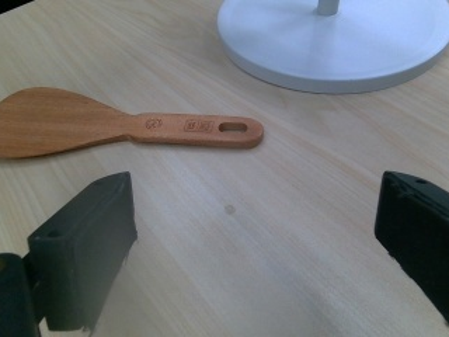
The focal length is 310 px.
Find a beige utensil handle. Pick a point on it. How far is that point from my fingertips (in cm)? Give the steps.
Where the fingertips would meet: pixel (252, 185), depth ≈ 11.2 cm
Beige utensil handle: pixel (223, 131), depth ≈ 21.5 cm
Ahead = object depth − fingertip depth = 21.5 − 11.2 = 10.3 cm
Right of the fingertips ≈ -1.2 cm
Down from the fingertips ≈ -3.2 cm
Total distance = √(ahead² + right² + down²) = √(10.3² + (-1.2)² + (-3.2)²) = 10.9 cm
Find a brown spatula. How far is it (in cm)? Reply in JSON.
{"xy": [48, 121], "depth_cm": 23.8}
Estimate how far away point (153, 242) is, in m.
0.175
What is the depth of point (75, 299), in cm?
6.6
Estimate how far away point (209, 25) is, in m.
0.309
